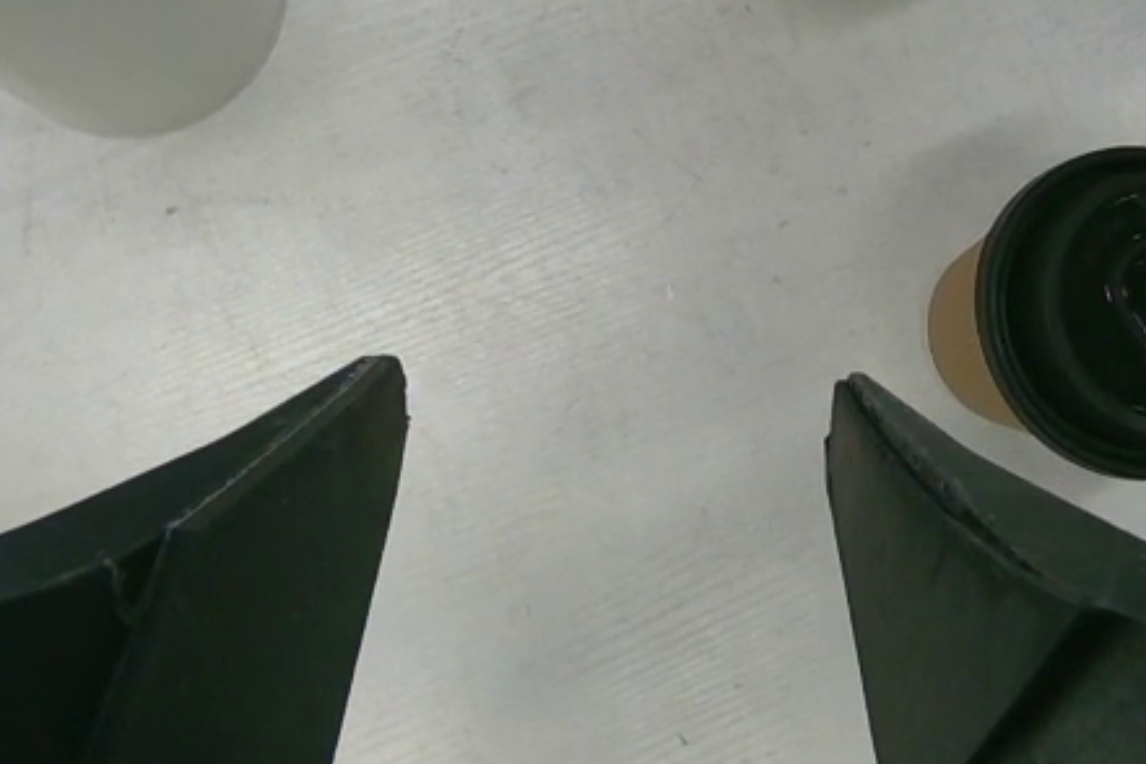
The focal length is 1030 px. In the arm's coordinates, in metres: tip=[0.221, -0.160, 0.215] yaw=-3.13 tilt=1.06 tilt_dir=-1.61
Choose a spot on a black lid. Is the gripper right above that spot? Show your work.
Black lid: pixel (1139, 300)
Going straight down, the gripper lands at: (588, 422)
Error right in the picture ≈ 0.137 m
Error up in the picture ≈ 0.029 m
Picture right, in the arm's axes = (cos(yaw), sin(yaw)) = (cos(-3.13), sin(-3.13)) = (-1.000, -0.012)
Picture up, in the arm's axes = (-sin(yaw), cos(yaw)) = (0.012, -1.000)
Move = error right × picture right + error up × picture up = 0.137 × (-1.000, -0.012) + 0.029 × (0.012, -1.000) = (-0.137, -0.031) m
New position = tip + move = (0.221, -0.160) + (-0.137, -0.031) = (0.084, -0.191) m
Distance to move = √((-0.137)² + (-0.031)²) = 0.140 m
Lined up (within 0.02 m)? 0.140 ≥ 0.02, so no
